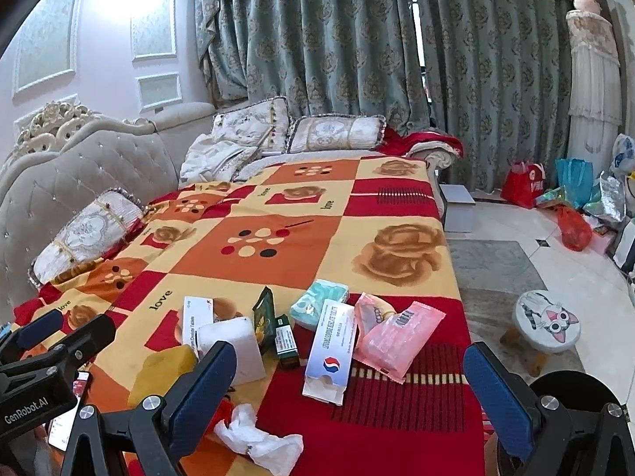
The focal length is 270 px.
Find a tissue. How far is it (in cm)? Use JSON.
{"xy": [260, 438], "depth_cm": 19.4}
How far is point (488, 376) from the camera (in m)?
0.084
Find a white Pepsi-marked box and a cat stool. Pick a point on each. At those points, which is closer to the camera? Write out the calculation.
White Pepsi-marked box: at (330, 351), depth ≈ 28.1 cm
Cat stool: at (546, 324), depth ≈ 66.4 cm
Depths: 28.1 < 66.4
Closer: white Pepsi-marked box
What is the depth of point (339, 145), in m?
1.529
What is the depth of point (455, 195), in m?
1.439
